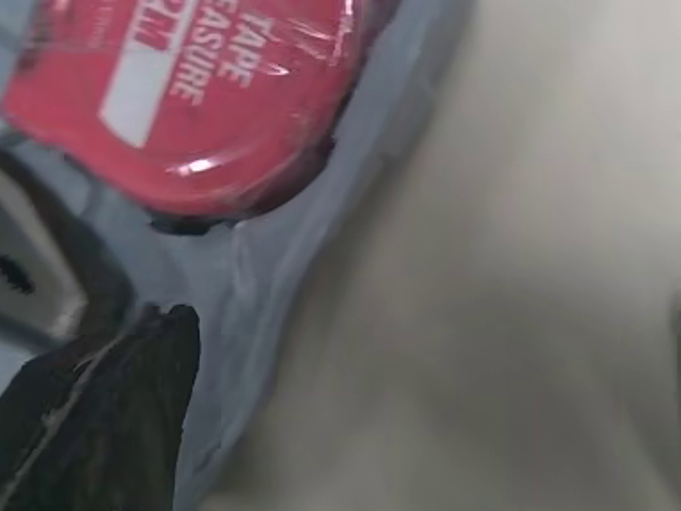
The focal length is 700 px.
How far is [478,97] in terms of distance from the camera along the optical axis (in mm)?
109

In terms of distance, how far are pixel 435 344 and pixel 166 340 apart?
0.044 metres

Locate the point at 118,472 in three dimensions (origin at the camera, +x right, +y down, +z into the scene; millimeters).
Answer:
(-22, 21, 71)

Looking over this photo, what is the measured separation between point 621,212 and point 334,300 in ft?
0.153

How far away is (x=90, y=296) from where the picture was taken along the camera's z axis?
0.382 ft

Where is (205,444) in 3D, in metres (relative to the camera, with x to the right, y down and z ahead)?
(-0.021, 0.030, 0.112)

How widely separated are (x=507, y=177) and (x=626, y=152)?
0.018 m

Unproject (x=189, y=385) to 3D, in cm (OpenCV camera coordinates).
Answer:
(-2.0, 1.7, 9.5)

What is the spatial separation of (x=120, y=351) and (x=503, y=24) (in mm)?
75

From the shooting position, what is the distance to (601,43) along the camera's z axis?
10.4 centimetres

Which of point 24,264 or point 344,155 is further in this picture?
point 24,264

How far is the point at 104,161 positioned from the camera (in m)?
0.106

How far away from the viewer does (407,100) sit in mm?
99

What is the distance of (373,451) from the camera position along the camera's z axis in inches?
4.55

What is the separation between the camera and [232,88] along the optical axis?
10.0 cm

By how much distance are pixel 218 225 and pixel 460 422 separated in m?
0.049

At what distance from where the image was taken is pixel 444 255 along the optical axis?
11.1cm

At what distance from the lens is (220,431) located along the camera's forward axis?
0.363 feet

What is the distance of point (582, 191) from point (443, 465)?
4.8 centimetres
